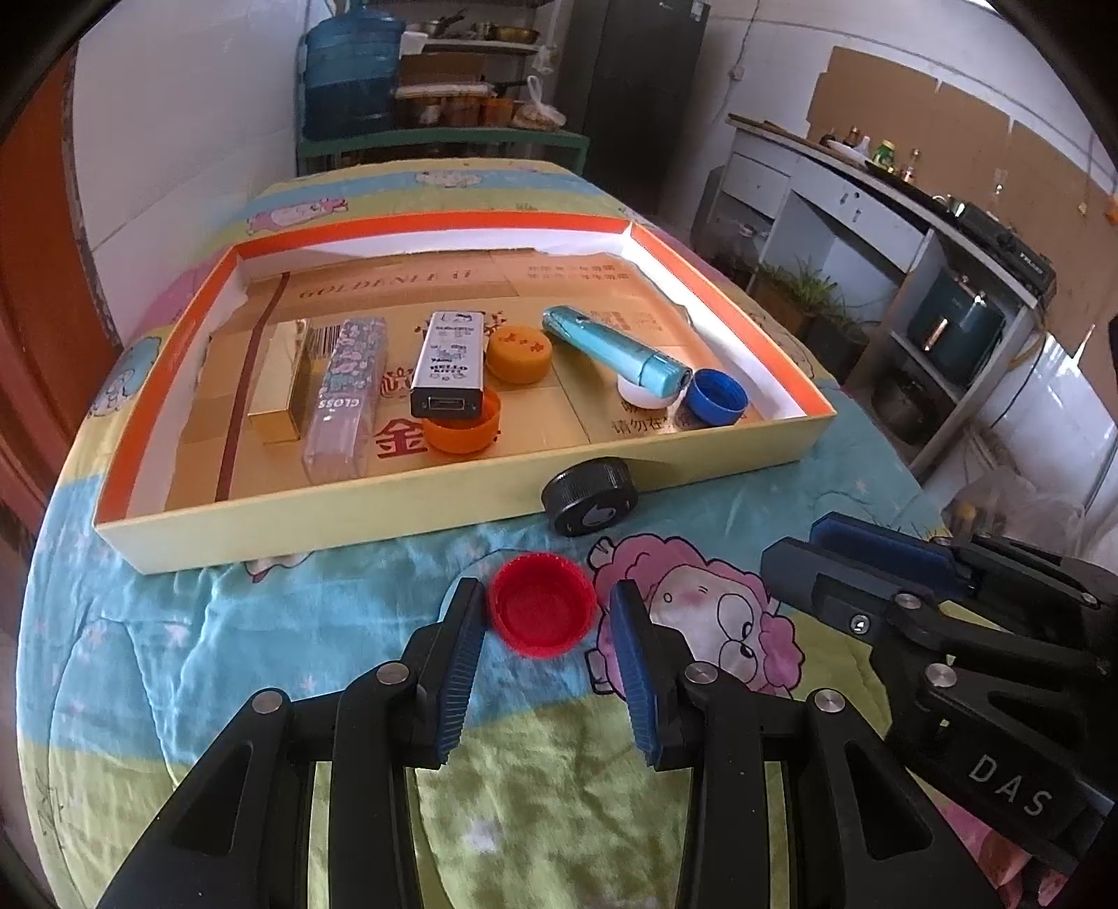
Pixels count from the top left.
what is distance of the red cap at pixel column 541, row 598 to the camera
12.3cm
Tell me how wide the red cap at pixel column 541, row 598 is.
3.0cm
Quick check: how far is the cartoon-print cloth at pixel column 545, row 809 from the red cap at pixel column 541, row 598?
6.2cm
